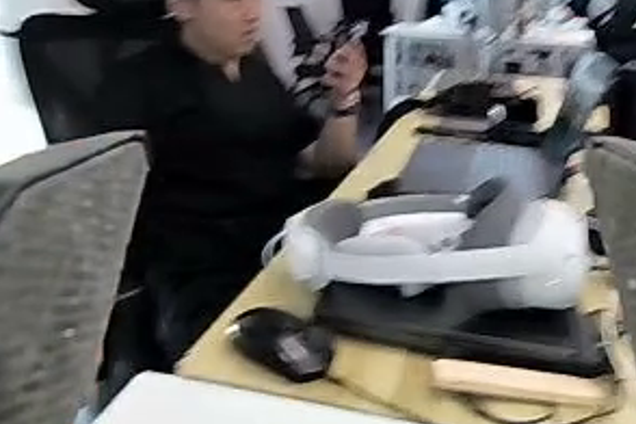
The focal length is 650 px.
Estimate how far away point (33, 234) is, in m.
0.070
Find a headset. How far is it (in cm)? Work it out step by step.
Position in the image: (412, 243)
Edges: (284, 244), (587, 244)
Size in the image = 587 - 284 = 303 px
True size: about 30.1 cm
Depth = focal length * true size / size in the image = 650 * 30.1 / 303 = 64.6 cm
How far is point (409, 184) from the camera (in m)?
1.106
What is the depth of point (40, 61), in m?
1.094
